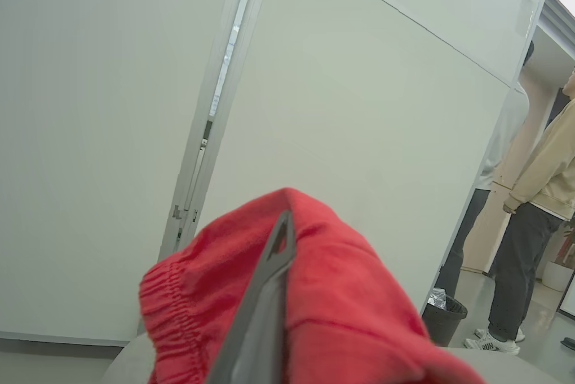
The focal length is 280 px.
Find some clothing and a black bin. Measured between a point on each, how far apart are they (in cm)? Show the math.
Clothing: at (449, 274), depth ≈ 136.2 cm
Black bin: at (441, 319), depth ≈ 118.5 cm
Gap across the image ≈ 19.9 cm
Depth gap = 136.2 − 118.5 = 17.7 cm
Total distance = √(gap across the image² + depth gap²) = √(19.9² + 17.7²) = 26.6 cm
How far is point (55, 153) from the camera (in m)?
0.64
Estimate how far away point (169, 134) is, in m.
0.71
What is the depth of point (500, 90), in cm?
102.5
